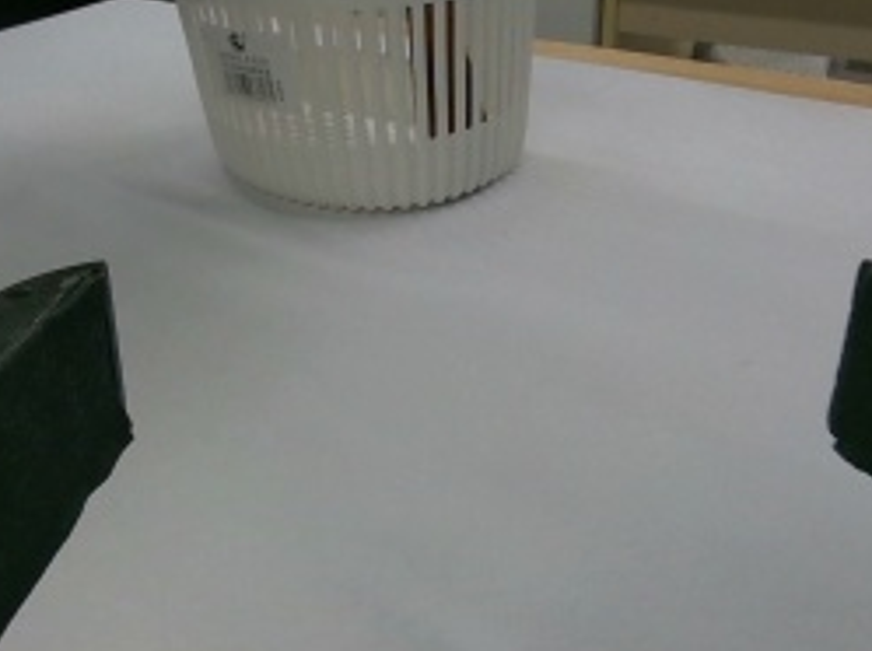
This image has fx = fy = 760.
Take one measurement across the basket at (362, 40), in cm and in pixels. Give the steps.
Physical span ≈ 13.5 cm
Edge pixels: (194, 69), (529, 40)
Span in the image = sqrt((529 - 194)^2 + (69 - 40)^2) = 336 px
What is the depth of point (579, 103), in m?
0.401
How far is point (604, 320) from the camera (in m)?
0.240
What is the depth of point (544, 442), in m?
0.197
